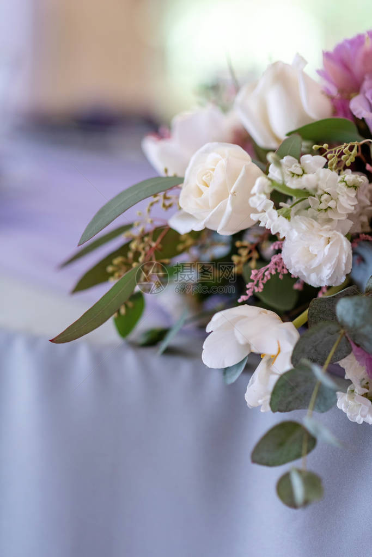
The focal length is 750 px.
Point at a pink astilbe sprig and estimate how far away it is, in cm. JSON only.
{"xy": [264, 275], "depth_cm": 52.3}
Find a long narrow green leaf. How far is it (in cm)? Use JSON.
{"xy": [127, 202], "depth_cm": 55.3}
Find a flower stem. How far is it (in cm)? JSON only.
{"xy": [316, 395], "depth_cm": 45.3}
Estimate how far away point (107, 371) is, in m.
0.66
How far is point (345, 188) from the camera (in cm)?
49.8
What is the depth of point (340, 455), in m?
0.55
